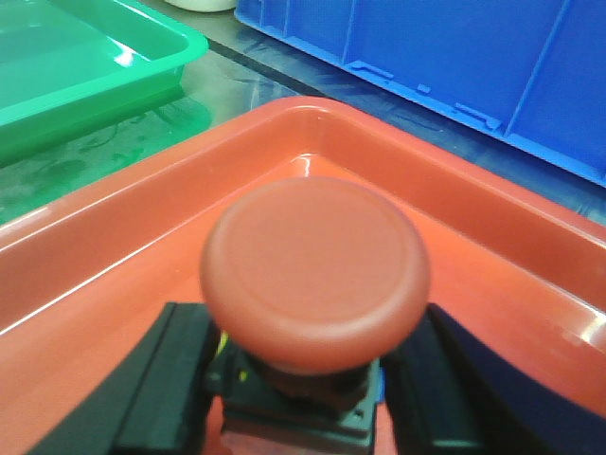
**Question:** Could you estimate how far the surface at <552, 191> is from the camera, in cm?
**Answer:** 29.0

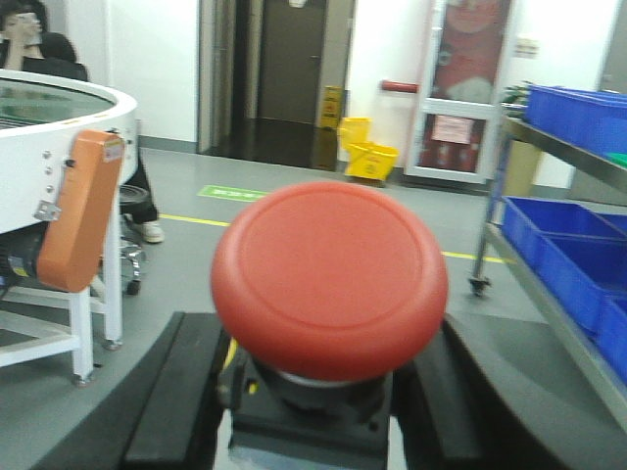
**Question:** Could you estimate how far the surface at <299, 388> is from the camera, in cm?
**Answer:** 8.2

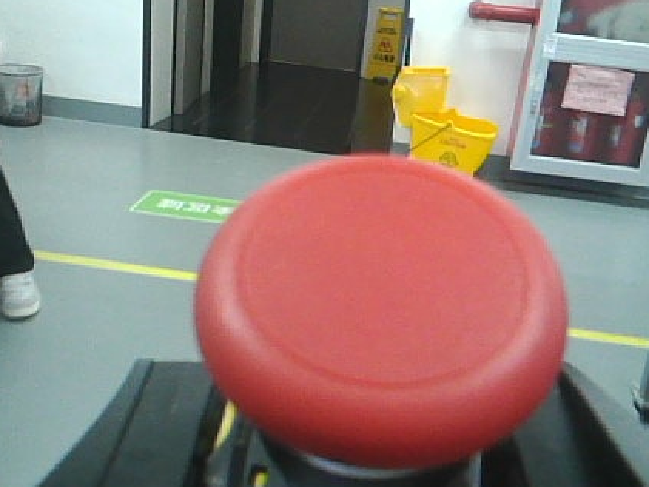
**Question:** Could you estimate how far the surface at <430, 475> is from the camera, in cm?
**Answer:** 8.6

